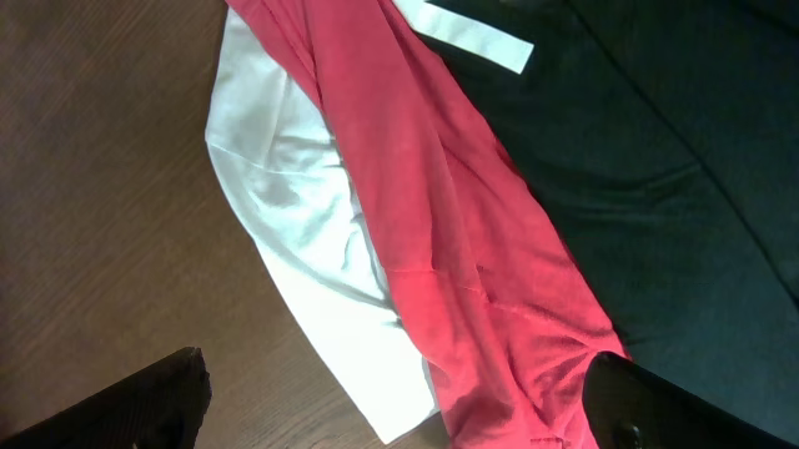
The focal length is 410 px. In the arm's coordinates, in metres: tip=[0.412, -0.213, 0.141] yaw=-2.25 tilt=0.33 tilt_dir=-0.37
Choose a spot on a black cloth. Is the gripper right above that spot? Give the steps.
Black cloth: at (642, 119)
Going straight down, the gripper lands at: (421, 259)
Error right in the image ≈ 0.109 m
Error up in the image ≈ 0.074 m
Image right, in the arm's axes = (cos(yaw), sin(yaw)) = (cos(-2.25), sin(-2.25)) = (-0.628, -0.778)
Image up, in the arm's axes = (-sin(yaw), cos(yaw)) = (0.778, -0.628)
Move = error right × image right + error up × image up = 0.109 × (-0.628, -0.778) + 0.074 × (0.778, -0.628) = (-0.011, -0.131) m
Target = tip + move = (0.412, -0.213) + (-0.011, -0.131) = (0.401, -0.344) m
Distance to move = √((-0.011)² + (-0.131)²) = 0.131 m
Lined up (within 0.02 m)? 0.131 ≥ 0.02, so no
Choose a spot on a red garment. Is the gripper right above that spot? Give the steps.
Red garment: at (506, 322)
Going straight down, the gripper lands at: (421, 259)
Error right in the image ≈ 0.048 m
Error up in the image ≈ -0.036 m
Image right, in the arm's axes = (cos(yaw), sin(yaw)) = (cos(-2.25), sin(-2.25)) = (-0.628, -0.778)
Image up, in the arm's axes = (-sin(yaw), cos(yaw)) = (0.778, -0.628)
Move = error right × image right + error up × image up = 0.048 × (-0.628, -0.778) + (-0.036) × (0.778, -0.628) = (-0.058, -0.015) m
Target = tip + move = (0.412, -0.213) + (-0.058, -0.015) = (0.354, -0.228) m
Distance to move = √((-0.058)² + (-0.015)²) = 0.060 m
Lined up (within 0.02 m)? 0.060 ≥ 0.02, so no
